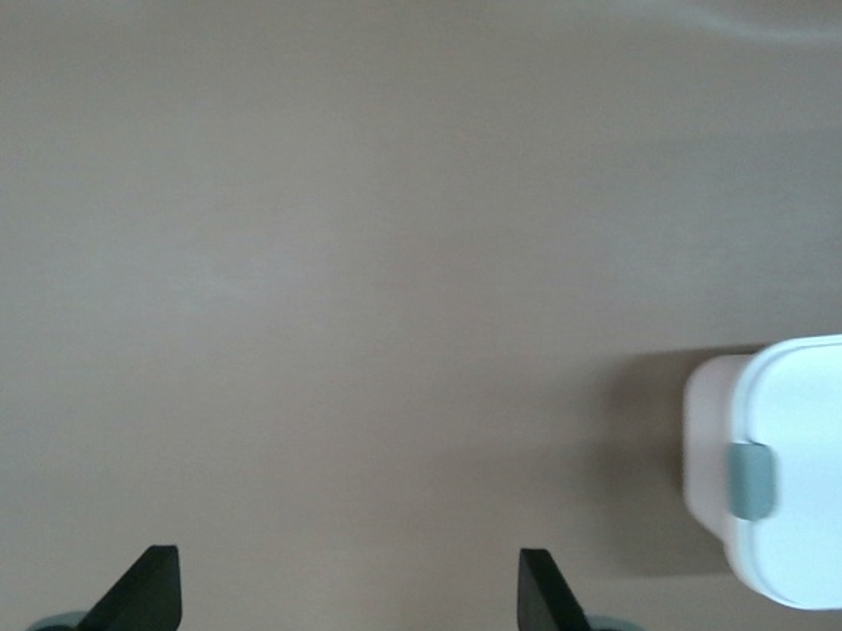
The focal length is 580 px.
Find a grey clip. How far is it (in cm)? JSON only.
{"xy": [755, 481], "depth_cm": 49.1}
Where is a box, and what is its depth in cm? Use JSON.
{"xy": [783, 468], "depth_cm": 49.2}
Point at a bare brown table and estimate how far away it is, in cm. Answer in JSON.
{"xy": [321, 266], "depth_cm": 63.9}
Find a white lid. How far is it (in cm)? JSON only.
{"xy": [811, 444], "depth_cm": 49.0}
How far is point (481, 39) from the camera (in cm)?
61.8
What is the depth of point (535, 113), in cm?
62.4
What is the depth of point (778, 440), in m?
0.490
